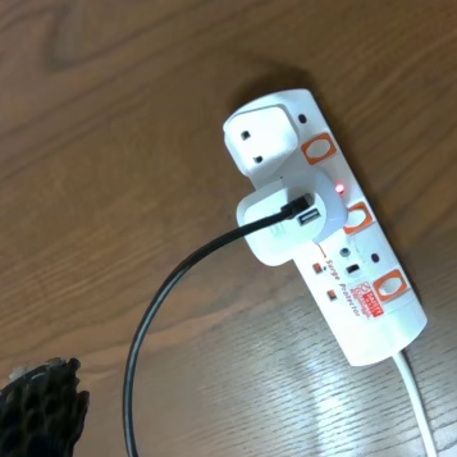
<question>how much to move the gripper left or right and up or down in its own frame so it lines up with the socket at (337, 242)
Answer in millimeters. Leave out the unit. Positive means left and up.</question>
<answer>[-47, -61]</answer>
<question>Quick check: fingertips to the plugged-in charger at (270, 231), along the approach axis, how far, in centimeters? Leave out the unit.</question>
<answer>17</answer>
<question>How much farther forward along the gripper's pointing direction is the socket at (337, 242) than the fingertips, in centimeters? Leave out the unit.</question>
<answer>19</answer>
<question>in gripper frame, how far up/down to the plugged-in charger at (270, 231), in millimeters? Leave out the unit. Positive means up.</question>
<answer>-42</answer>
